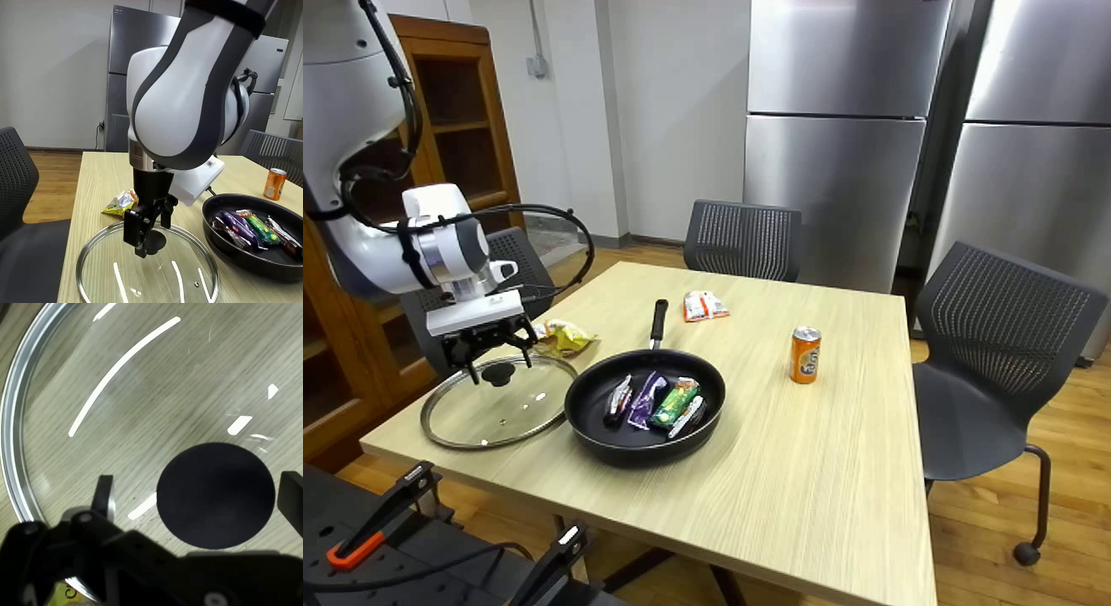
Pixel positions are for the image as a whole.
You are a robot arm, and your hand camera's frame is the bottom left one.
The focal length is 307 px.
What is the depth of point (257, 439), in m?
0.209
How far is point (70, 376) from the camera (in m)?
0.209
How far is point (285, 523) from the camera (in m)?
0.224
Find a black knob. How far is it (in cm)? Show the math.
Position in the image: (215, 496)
Endpoints: (156, 495), (275, 495)
Apparent size = 275 − 156 = 119 px
Actual size ≈ 5.7 cm
Distance = focal length × actual size ÷ apparent size = 307 × 5.7 ÷ 119 = 14.7 cm
